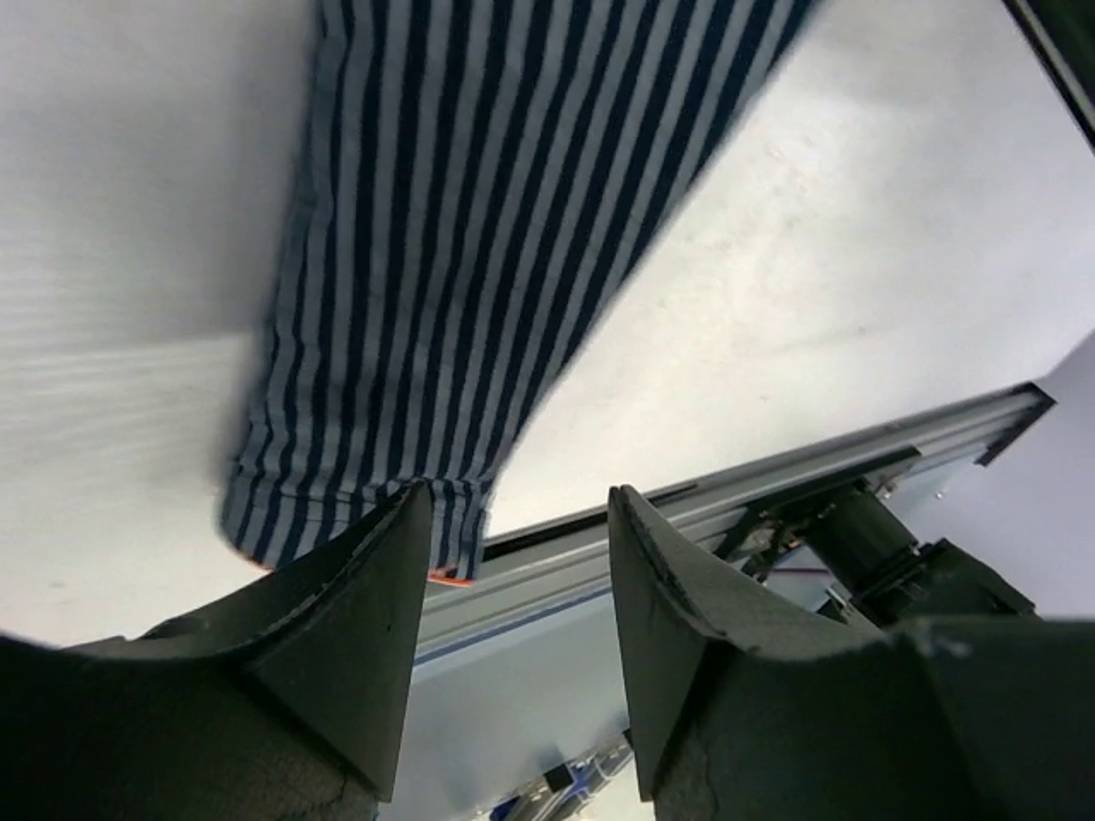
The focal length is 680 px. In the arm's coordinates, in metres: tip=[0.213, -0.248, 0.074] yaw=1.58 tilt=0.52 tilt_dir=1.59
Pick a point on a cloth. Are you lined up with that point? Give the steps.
Cloth: pixel (497, 223)
Going straight down, the gripper lands at: (460, 397)
Error right in the picture ≈ 0.015 m
Error up in the picture ≈ 0.043 m
Picture right, in the arm's axes = (cos(yaw), sin(yaw)) = (cos(1.58), sin(1.58)) = (-0.009, 1.000)
Picture up, in the arm's axes = (-sin(yaw), cos(yaw)) = (-1.000, -0.009)
Move = error right * picture right + error up * picture up = 0.015 * (-0.009, 1.000) + 0.043 * (-1.000, -0.009) = (-0.043, 0.015) m
Goal = tip + move = (0.213, -0.248) + (-0.043, 0.015) = (0.170, -0.233) m
Distance to move = sqrt((-0.043)^2 + 0.015^2) = 0.046 m
Lined up (within 0.02 m)? 0.046 >= 0.02, so no
